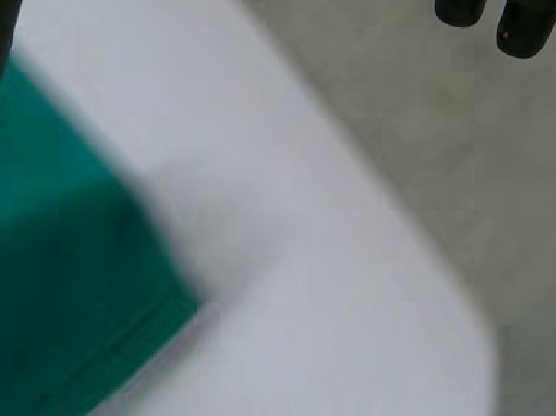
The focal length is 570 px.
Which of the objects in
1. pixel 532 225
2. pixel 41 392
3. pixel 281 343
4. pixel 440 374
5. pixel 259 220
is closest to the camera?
pixel 41 392

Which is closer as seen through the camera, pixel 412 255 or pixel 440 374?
pixel 440 374

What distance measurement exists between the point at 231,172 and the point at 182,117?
5.0cm

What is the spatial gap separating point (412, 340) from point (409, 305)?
0.136 feet

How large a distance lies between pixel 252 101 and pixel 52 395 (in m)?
0.328

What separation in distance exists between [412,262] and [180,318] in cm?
33.9

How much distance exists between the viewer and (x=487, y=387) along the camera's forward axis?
0.534m

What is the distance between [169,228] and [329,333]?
0.434ft

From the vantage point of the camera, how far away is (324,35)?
0.582m

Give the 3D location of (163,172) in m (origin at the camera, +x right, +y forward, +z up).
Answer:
(-0.068, 0.337, 0.022)

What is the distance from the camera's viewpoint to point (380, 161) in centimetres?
60.3

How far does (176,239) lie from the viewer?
31.1 cm

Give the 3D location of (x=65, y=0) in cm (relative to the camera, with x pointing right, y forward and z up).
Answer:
(-13.5, 35.5, 13.2)

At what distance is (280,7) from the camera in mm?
589

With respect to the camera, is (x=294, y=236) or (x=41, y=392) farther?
(x=294, y=236)

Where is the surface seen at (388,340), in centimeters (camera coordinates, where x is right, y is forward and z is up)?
(8.3, 43.1, -9.9)

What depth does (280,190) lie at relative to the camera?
1.426ft

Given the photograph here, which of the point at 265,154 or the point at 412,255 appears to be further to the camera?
the point at 412,255

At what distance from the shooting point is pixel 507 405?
0.638 m

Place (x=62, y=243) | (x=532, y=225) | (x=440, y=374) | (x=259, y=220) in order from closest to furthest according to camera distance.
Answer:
(x=62, y=243) < (x=259, y=220) < (x=440, y=374) < (x=532, y=225)

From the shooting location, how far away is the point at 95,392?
0.226 metres

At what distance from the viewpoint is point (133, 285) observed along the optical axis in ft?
0.885

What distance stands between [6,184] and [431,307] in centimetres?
40.6
